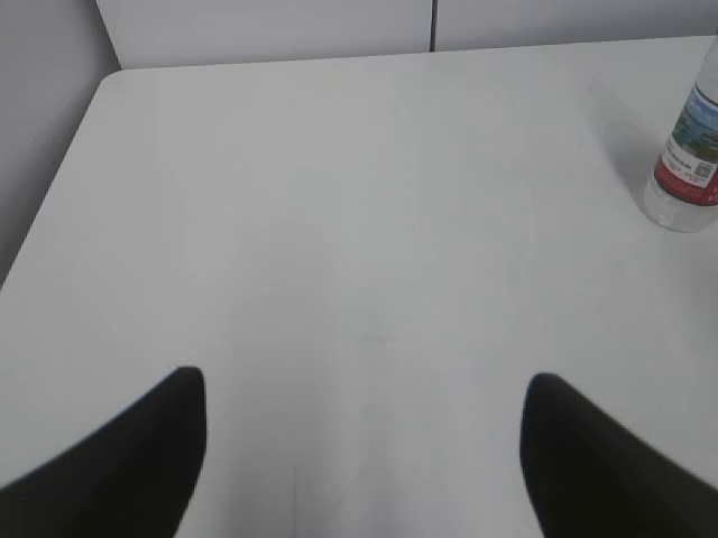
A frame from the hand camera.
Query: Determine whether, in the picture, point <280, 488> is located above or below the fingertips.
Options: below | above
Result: below
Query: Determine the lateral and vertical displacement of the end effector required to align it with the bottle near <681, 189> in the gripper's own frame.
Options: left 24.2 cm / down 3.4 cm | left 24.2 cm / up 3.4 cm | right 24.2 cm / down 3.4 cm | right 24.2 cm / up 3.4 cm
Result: right 24.2 cm / down 3.4 cm
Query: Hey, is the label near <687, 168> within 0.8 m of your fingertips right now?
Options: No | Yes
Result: Yes
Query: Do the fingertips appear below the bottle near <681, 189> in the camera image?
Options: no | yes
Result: yes
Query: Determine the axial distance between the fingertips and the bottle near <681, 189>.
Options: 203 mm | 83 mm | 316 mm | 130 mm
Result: 316 mm
